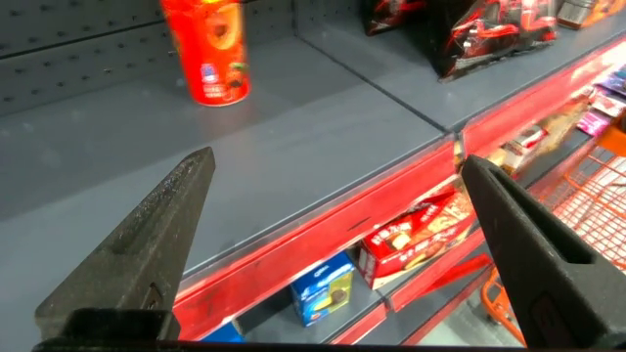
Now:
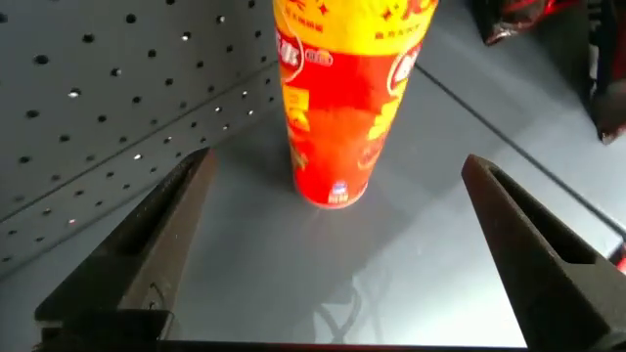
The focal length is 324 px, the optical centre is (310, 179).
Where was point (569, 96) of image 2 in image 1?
[423, 60]
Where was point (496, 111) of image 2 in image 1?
[363, 66]
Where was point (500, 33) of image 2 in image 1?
[376, 26]
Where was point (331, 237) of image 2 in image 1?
[207, 121]
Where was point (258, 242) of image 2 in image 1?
[152, 123]
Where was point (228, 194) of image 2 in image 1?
[142, 99]
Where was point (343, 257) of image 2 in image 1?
[212, 132]
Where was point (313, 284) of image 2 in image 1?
[182, 144]
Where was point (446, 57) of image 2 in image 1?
[335, 41]
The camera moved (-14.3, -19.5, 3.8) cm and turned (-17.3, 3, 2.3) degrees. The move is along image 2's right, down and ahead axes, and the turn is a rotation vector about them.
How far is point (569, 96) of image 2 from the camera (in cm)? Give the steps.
Same point in image 1: (423, 60)
Lens distortion: small
With the camera's turn undone = (423, 60) rotated by (17.3, -3, -2.3) degrees = (415, -71)
Disparity in y = -71 − 96 = -167 px
Pixels from centre = -71 − 179 = -250 px
Depth = (focal length × move down − pixels from centre × move ahead) ÷ disparity = (324 × (-19.5) − (-250) × 3.8) ÷ (-167) = (-6318 − (-950)) ÷ (-167) = -5368 ÷ (-167) = 32.1 cm
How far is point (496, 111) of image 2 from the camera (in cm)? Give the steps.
Same point in image 1: (363, 66)
Lens distortion: small
With the camera's turn undone = (363, 66) rotated by (17.3, -3, -2.3) degrees = (346, -62)
Disparity in y = -62 − 111 = -173 px
Pixels from centre = -62 − 179 = -241 px
Depth = (focal length × move down − pixels from centre × move ahead) ÷ disparity = (324 × (-19.5) − (-241) × 3.8) ÷ (-173) = (-6318 − (-915.8)) ÷ (-173) = -5402.2 ÷ (-173) = 31.2 cm
